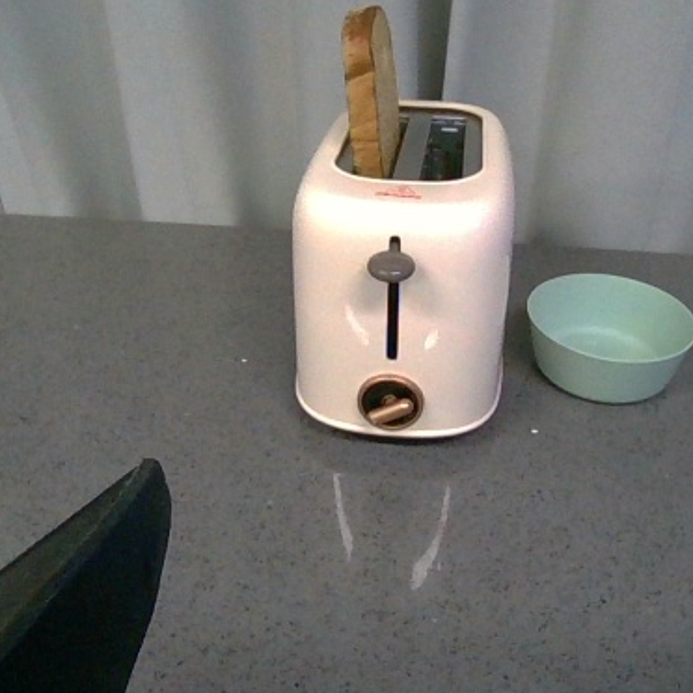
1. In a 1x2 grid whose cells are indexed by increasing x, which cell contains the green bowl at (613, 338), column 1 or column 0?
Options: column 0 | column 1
column 1
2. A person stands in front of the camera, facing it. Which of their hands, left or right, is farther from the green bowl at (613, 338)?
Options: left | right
right
